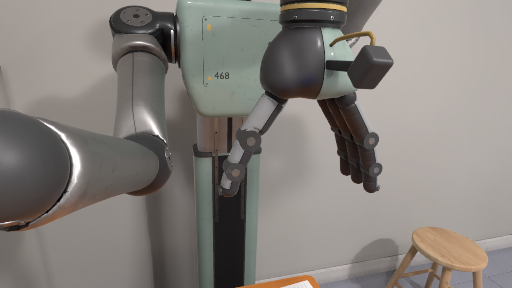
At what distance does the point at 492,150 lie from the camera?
1686 millimetres

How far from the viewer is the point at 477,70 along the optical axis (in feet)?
4.842

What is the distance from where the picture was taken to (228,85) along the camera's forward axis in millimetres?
675

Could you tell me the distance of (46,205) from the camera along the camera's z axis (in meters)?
0.174

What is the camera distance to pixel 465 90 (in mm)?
1494

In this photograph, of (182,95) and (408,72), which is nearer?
(182,95)

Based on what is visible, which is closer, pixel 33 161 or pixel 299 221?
pixel 33 161

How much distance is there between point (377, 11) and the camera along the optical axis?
4.044ft

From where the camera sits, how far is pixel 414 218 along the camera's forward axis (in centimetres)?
168.2

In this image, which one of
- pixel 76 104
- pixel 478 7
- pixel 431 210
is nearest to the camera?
pixel 76 104

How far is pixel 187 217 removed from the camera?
50.62 inches

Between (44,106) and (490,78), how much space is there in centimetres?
209.4

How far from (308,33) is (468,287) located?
6.755 ft

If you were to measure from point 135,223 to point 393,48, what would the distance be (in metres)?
1.410

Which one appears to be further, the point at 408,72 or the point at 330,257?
the point at 330,257

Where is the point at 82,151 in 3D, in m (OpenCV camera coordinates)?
(-0.128, 0.006, 0.207)

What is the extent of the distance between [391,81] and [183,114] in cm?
98.9

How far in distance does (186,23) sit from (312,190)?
3.448 feet

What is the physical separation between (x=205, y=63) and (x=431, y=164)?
1.486 m

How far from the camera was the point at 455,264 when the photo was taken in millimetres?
1160

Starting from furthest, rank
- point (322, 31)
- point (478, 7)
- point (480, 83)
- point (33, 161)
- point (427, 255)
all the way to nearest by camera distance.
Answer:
point (480, 83) > point (478, 7) > point (427, 255) > point (322, 31) > point (33, 161)

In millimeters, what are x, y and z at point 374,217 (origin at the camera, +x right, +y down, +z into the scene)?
(671, 416, 1594)

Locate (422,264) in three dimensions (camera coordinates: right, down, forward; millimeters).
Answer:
(1069, 774, 1807)
